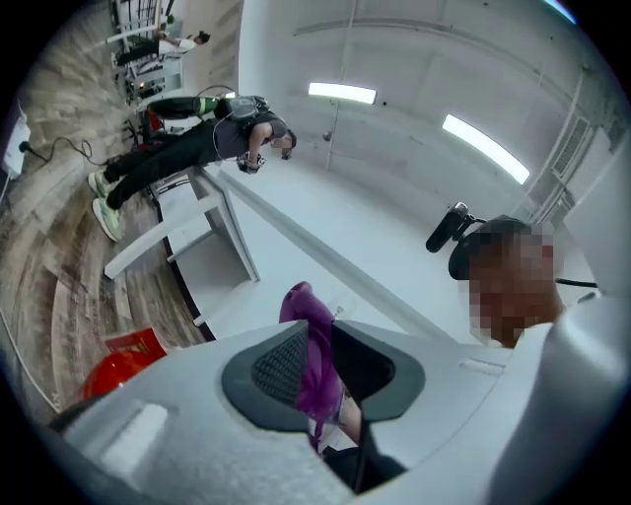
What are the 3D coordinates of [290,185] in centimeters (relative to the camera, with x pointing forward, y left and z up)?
(228.6, 43.4, 102.5)

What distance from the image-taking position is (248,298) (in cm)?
126.5

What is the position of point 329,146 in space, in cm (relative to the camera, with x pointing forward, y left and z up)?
(246.3, -23.5, 192.2)

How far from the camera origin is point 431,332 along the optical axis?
3.873 feet

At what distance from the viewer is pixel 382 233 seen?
1.85 metres

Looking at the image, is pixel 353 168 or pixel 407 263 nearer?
pixel 407 263

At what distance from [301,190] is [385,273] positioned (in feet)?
5.54

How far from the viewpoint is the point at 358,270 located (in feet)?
4.80

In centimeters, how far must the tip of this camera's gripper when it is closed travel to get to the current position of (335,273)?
146.0

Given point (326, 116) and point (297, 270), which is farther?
point (326, 116)

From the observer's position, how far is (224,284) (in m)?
1.31

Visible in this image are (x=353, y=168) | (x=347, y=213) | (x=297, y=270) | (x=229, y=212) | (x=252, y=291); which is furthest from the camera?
(x=353, y=168)

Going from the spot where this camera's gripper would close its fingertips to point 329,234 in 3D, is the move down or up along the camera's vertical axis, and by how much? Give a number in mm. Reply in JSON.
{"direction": "up", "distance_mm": 227}

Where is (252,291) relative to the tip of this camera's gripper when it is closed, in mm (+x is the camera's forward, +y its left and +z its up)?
(1203, 613, -345)

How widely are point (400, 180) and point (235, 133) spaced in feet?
7.52

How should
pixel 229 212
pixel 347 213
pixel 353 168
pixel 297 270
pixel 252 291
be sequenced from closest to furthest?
pixel 229 212
pixel 252 291
pixel 297 270
pixel 347 213
pixel 353 168

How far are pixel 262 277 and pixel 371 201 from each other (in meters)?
1.97

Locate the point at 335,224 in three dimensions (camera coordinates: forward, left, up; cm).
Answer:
(183.7, -23.1, 31.0)

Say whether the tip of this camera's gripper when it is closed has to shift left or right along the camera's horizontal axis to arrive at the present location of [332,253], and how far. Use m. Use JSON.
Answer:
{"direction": "right", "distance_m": 0.159}

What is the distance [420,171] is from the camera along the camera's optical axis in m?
1.90

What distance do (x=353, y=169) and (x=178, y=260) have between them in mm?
2978

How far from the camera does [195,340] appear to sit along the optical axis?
81.3 centimetres

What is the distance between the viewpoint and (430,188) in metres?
1.93

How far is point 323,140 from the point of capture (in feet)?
8.09

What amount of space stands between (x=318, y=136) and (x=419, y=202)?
225.9 centimetres

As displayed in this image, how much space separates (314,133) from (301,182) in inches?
50.61

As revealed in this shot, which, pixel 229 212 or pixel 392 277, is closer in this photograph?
pixel 229 212
